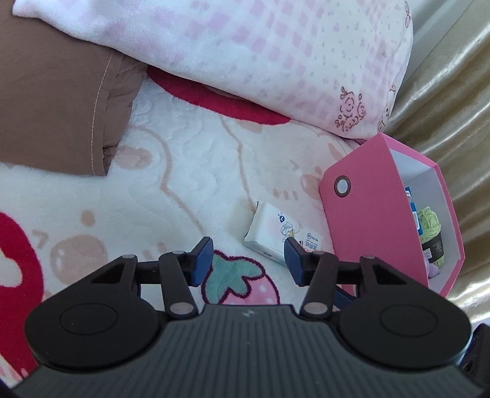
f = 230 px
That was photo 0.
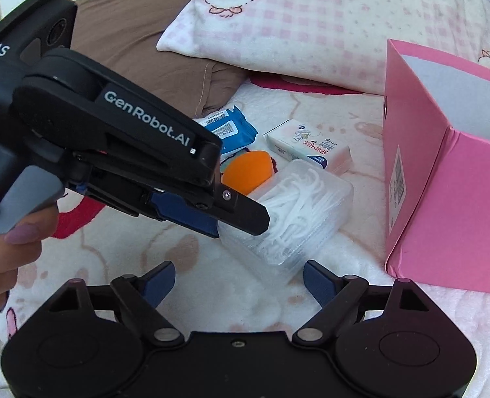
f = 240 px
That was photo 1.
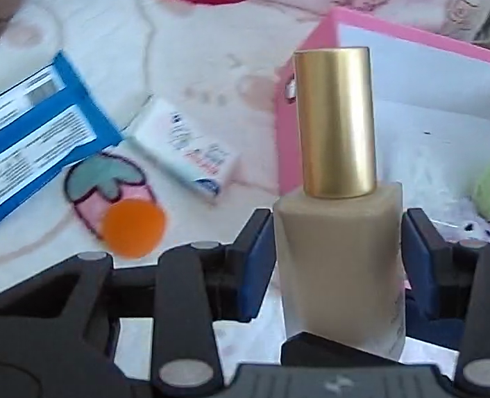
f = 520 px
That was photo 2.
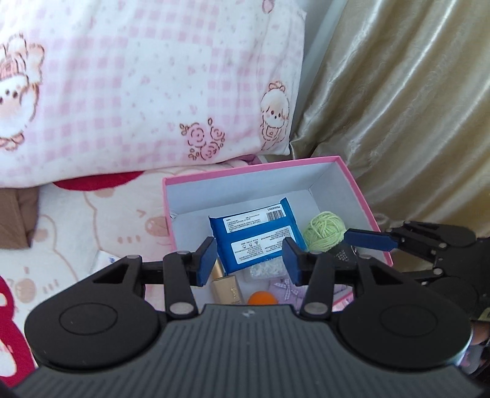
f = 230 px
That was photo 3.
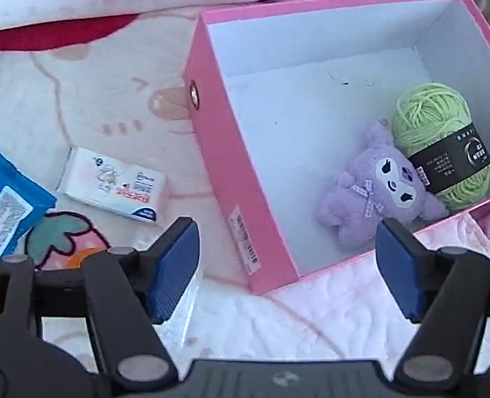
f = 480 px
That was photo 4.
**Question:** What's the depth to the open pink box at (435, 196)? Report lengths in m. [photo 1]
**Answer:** 0.080 meters

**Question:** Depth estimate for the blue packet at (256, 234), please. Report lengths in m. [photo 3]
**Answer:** 0.316 meters

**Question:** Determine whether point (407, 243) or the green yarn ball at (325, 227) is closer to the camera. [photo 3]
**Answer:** Point (407, 243)

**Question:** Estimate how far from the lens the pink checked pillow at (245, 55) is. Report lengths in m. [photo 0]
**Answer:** 0.179 meters

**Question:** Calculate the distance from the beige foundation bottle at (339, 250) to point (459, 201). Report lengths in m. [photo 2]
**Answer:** 0.378 meters

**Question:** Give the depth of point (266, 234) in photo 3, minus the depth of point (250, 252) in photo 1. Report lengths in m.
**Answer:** 0.172 meters

